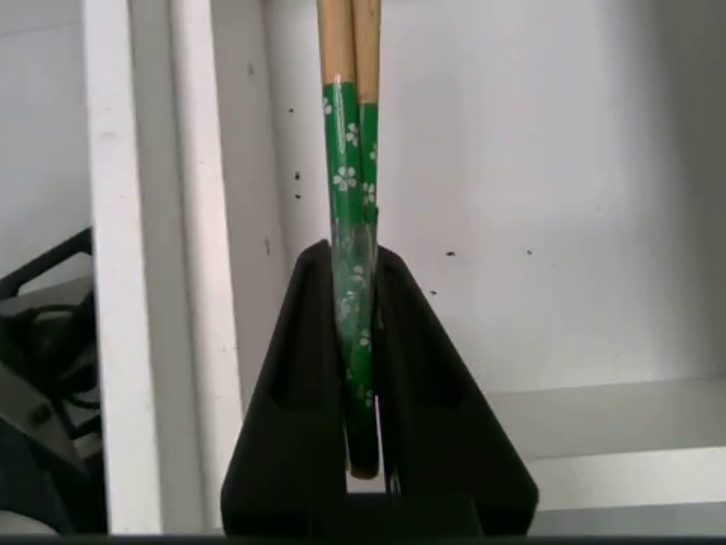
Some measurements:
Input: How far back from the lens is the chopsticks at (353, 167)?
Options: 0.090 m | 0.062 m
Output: 0.090 m
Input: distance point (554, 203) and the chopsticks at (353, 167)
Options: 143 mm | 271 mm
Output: 271 mm
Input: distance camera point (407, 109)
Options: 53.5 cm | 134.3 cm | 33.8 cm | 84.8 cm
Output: 33.8 cm
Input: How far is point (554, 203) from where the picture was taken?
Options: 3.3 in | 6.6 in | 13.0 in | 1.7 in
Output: 13.0 in
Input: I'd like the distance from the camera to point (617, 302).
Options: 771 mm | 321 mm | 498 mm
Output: 321 mm
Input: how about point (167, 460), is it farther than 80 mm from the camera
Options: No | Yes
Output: Yes
